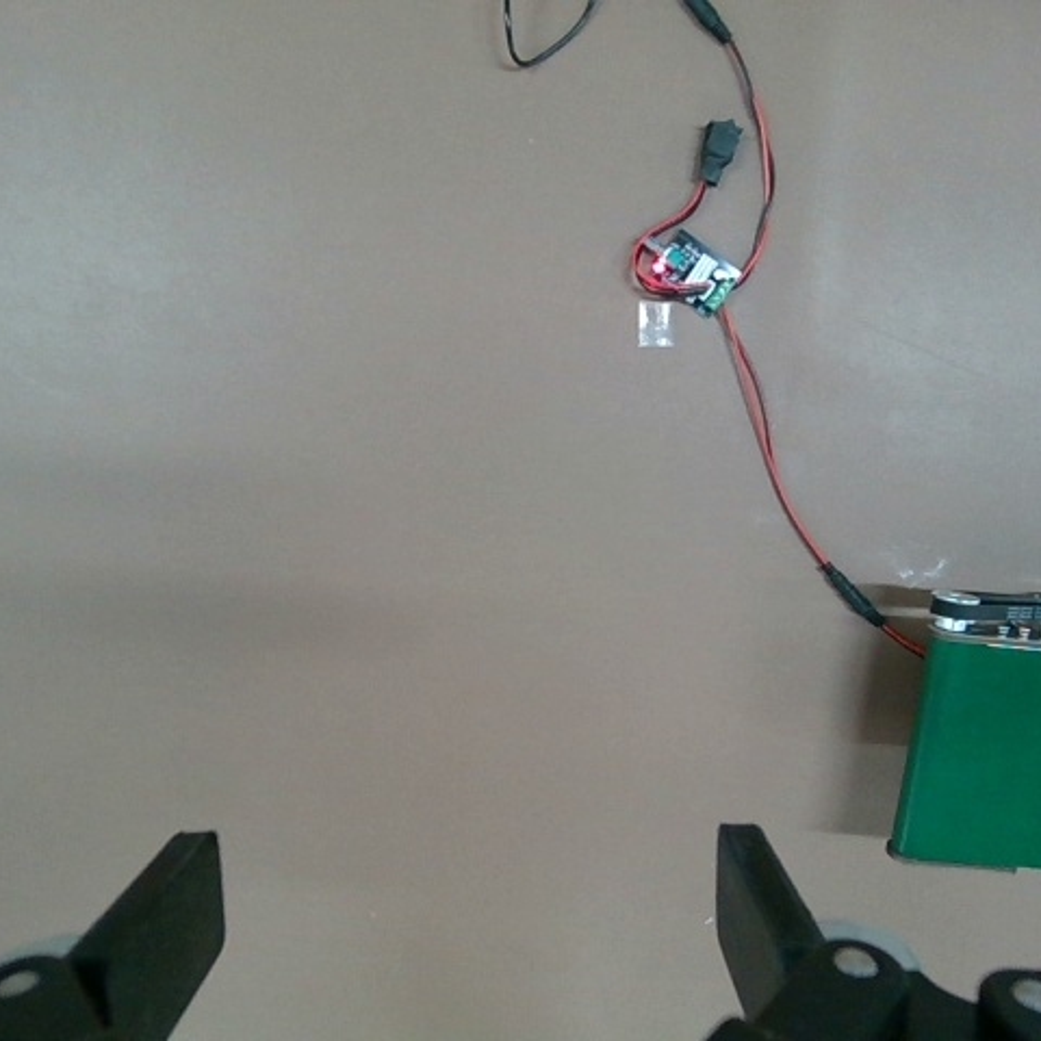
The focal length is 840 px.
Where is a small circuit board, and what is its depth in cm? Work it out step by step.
Pixel: (686, 261)
Endpoints: (662, 245), (724, 296)
Size in pixels = sqrt((724 - 662)^2 + (296 - 245)^2) = 80 px
Physical size: about 5.1 cm
Depth = focal length * physical size / size in pixels = 840 * 5.1 / 80 = 53.5 cm
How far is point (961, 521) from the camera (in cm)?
57.9
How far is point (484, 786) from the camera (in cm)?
60.6
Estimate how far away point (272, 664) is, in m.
0.59
